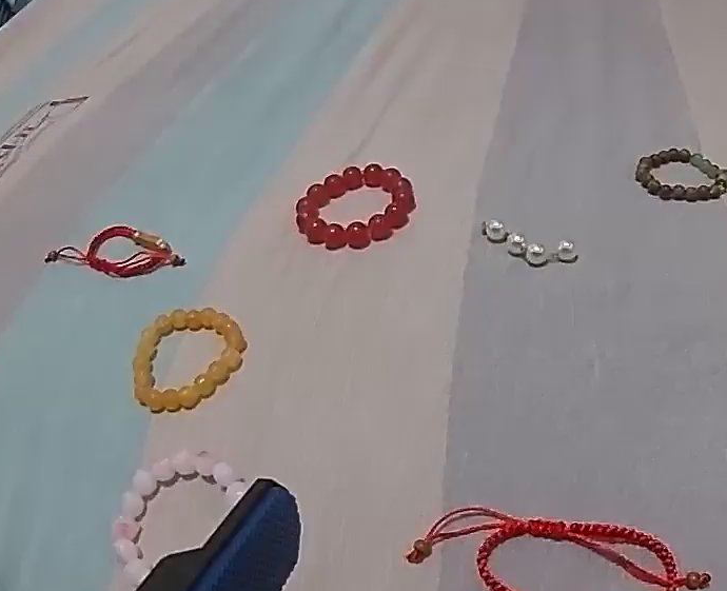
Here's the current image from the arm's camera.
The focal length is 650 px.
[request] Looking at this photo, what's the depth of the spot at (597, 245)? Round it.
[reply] It's roughly 13in from the lens.
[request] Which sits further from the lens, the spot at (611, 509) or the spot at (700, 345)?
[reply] The spot at (700, 345).
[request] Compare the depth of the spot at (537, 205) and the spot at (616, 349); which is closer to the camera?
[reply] Going with the spot at (616, 349).
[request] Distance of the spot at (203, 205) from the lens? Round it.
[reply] Depth: 18in.
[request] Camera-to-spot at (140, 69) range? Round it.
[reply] The spot at (140, 69) sits about 28in away.
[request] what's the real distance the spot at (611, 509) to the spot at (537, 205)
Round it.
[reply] 8in
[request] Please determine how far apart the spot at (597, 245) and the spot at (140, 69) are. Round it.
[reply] Approximately 24in.
